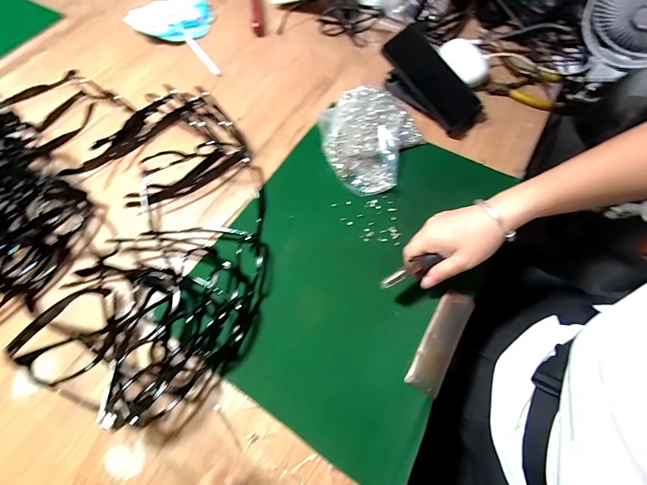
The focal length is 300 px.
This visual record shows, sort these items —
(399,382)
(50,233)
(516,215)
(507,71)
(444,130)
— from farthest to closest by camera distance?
(507,71), (444,130), (50,233), (399,382), (516,215)

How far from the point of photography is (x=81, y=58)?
581 mm

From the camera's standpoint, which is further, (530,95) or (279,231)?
(530,95)

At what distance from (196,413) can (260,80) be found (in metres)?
0.525

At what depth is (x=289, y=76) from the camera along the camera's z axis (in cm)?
55.3

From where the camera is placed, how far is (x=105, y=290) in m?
0.345

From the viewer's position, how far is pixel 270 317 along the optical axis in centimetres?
35.3

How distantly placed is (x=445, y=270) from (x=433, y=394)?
13.2 cm

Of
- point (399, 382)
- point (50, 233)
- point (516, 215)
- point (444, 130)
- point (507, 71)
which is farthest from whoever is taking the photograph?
point (507, 71)

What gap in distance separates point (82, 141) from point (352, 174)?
43.2 cm

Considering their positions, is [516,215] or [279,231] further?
[279,231]

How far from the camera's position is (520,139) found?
45.8 cm

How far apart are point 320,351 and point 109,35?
719 millimetres

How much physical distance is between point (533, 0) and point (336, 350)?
0.729 meters

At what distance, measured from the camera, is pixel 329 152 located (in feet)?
1.473

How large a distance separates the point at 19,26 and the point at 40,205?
1.714 ft

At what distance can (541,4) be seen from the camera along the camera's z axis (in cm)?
55.1

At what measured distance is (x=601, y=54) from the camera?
52.8 centimetres

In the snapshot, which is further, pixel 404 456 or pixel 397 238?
pixel 397 238

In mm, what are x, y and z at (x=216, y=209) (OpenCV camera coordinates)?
(-153, -47, 433)

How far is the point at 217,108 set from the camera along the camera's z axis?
47.1cm

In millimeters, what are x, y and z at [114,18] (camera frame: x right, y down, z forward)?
(-419, -449, 604)

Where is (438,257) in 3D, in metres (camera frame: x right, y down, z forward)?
(0.125, 0.016, 0.328)
